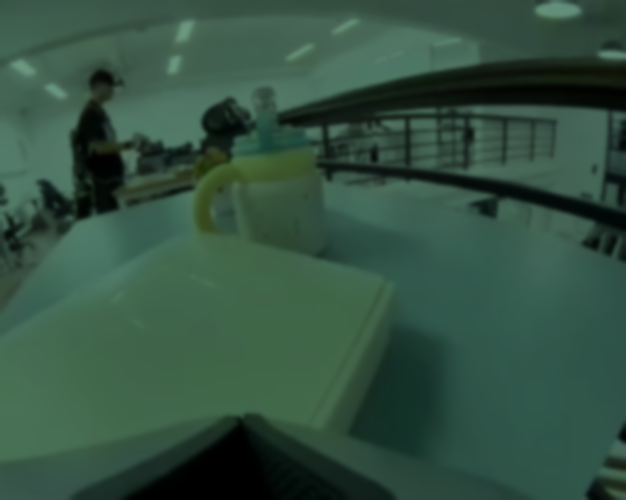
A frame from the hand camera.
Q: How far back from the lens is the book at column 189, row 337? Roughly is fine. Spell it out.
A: Sixteen centimetres.
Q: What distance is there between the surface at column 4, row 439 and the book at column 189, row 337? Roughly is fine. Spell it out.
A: Thirteen centimetres.
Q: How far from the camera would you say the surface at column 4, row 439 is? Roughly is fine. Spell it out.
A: Nine centimetres.
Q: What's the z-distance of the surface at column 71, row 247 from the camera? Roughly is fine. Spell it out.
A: Fifty-seven centimetres.
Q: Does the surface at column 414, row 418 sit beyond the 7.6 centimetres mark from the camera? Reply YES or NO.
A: YES.
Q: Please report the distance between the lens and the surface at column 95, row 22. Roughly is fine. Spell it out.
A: One hundred seventy-four centimetres.
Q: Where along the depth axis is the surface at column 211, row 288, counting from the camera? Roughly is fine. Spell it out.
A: Twenty centimetres.
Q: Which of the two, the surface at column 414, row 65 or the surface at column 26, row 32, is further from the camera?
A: The surface at column 414, row 65.
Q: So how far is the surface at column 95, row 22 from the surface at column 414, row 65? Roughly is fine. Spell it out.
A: Five hundred three centimetres.
